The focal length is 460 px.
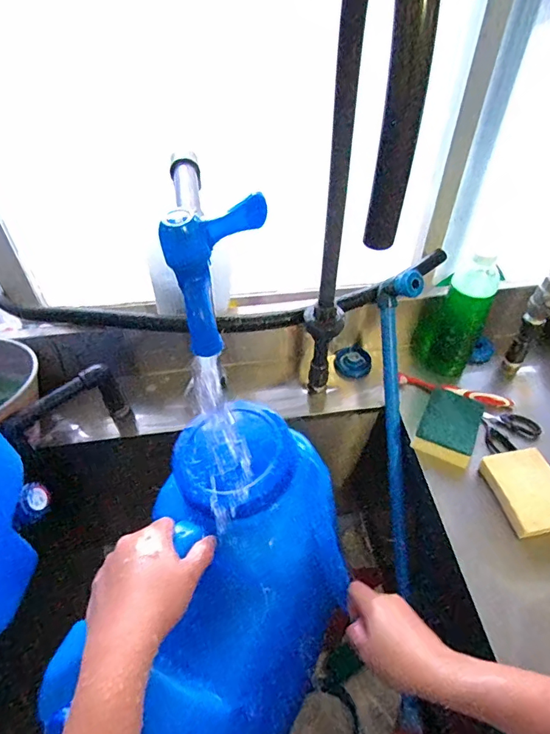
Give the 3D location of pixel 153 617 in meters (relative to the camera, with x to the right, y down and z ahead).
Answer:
(-0.087, 0.178, 0.325)

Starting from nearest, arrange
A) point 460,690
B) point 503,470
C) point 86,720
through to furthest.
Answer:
1. point 86,720
2. point 460,690
3. point 503,470

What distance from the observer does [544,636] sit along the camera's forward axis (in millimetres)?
471

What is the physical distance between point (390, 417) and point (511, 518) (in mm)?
197

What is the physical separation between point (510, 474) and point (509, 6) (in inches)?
21.17

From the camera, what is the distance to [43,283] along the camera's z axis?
740mm

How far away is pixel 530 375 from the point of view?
71.7 cm

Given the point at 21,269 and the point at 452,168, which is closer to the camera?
the point at 452,168

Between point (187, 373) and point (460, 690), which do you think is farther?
point (187, 373)

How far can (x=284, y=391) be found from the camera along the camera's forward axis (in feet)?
2.288

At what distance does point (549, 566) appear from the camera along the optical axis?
51.7cm

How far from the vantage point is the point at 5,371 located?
63.2cm

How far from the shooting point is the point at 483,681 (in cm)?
37.0

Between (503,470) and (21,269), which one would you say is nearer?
(503,470)

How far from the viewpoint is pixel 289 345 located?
0.704 meters

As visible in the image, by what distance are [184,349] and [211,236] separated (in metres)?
0.416

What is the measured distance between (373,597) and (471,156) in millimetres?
577

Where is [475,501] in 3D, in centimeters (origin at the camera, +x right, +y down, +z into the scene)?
(25.0, 16.8, 57.0)

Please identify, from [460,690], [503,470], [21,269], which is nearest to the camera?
[460,690]

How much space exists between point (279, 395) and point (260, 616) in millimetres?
337

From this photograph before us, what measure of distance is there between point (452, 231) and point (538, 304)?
0.557ft

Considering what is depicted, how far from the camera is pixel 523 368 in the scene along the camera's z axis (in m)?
0.715

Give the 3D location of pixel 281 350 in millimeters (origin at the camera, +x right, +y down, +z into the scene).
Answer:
(10, -25, 706)
